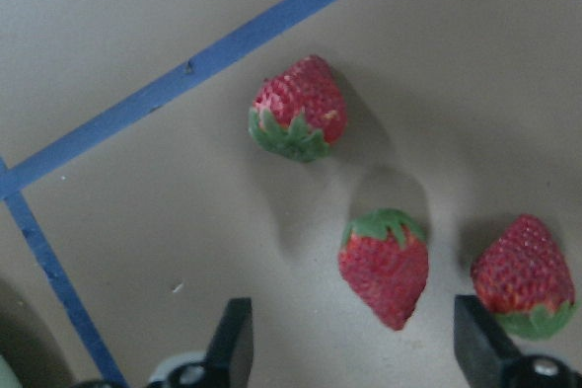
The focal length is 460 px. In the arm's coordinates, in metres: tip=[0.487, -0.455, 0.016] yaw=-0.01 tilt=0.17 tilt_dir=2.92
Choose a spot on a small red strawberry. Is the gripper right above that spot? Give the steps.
Small red strawberry: pixel (382, 257)
Spot straight below the gripper: (356, 297)
Error right in the image ≈ 0.012 m
Error up in the image ≈ 0.024 m
Image right, in the arm's axes = (cos(yaw), sin(yaw)) = (cos(-0.01), sin(-0.01)) = (1.000, -0.010)
Image up, in the arm's axes = (-sin(yaw), cos(yaw)) = (0.010, 1.000)
Move = error right × image right + error up × image up = 0.012 × (1.000, -0.010) + 0.024 × (0.010, 1.000) = (0.012, 0.024) m
Target = tip + move = (0.487, -0.455) + (0.012, 0.024) = (0.499, -0.431) m
Length of the move = √(0.012² + 0.024²) = 0.027 m
Lined up (within 0.02 m)? 0.027 ≥ 0.02, so no
